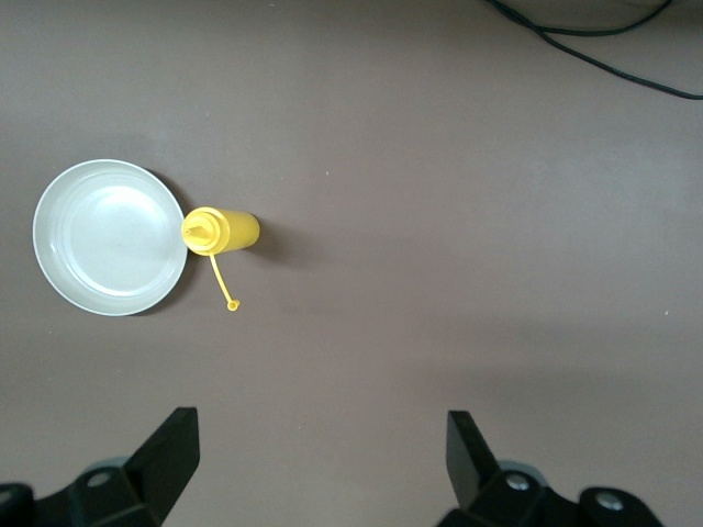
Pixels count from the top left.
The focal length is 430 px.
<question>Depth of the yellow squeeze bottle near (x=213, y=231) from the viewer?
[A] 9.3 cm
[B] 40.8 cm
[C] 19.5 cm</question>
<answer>[B]</answer>
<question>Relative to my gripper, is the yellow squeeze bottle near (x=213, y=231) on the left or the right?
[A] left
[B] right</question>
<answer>[A]</answer>
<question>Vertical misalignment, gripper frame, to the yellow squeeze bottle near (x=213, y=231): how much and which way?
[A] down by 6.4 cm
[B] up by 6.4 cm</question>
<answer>[B]</answer>
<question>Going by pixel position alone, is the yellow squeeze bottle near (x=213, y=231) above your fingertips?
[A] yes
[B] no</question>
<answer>[A]</answer>
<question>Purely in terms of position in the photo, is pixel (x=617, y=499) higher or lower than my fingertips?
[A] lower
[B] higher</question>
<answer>[A]</answer>
